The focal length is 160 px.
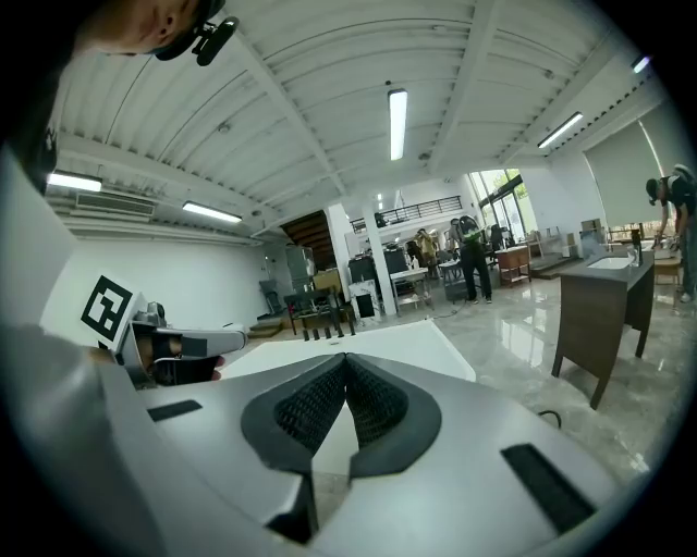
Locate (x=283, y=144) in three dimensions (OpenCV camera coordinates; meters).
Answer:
(-0.868, -1.739, 1.774)

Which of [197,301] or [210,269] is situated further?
[210,269]

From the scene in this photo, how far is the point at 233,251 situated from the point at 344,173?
3510mm

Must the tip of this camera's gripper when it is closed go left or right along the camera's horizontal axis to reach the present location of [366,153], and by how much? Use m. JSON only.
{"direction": "right", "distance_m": 0.303}

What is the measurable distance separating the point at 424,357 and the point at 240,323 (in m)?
4.00

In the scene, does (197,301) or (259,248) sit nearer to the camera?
(197,301)

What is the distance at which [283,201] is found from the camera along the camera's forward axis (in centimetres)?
334.8

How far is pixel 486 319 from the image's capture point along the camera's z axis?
1818 mm

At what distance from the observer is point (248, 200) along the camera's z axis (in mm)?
2788

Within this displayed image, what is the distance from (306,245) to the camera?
4751mm

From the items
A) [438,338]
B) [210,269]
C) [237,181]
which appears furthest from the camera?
[210,269]

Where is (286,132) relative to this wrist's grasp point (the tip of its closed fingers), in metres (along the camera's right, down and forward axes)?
(-0.758, -1.815, 1.483)

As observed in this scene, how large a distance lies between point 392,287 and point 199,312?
408.2 centimetres

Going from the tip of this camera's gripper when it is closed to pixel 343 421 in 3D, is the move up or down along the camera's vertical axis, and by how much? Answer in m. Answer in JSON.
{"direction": "down", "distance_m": 0.521}

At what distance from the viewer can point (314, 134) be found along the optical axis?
1.75 meters

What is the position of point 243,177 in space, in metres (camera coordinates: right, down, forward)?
(-1.696, -1.553, 2.161)

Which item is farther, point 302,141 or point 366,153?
point 366,153

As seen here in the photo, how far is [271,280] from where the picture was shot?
16.248 feet

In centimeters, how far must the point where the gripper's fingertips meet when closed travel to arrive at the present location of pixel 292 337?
353.5

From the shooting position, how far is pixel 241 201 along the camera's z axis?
2.63 metres

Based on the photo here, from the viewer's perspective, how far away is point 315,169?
2.52m

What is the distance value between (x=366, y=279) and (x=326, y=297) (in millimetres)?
983

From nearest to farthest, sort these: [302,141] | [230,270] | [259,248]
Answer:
1. [302,141]
2. [230,270]
3. [259,248]

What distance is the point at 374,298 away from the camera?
2.93 meters

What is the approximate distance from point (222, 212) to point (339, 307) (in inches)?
116.00

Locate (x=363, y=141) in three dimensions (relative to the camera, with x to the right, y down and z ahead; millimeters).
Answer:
(217, -1986, 2073)

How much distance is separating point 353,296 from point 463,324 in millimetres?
1851
